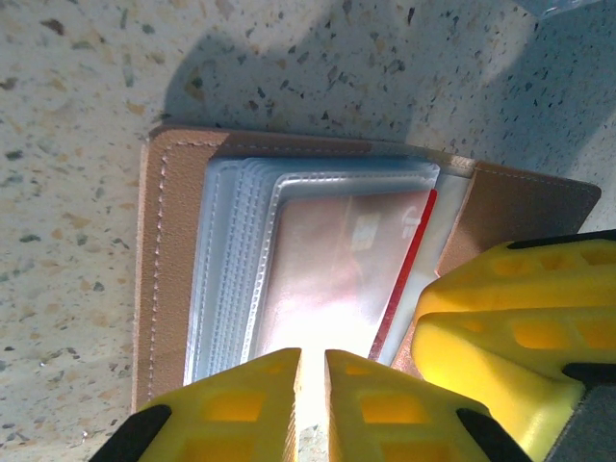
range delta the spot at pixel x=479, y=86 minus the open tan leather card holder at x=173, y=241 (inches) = 1.6
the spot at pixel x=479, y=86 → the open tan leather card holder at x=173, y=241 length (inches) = 4.2
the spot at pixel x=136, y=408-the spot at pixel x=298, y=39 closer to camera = spot at pixel x=298, y=39
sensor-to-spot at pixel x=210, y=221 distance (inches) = 3.2
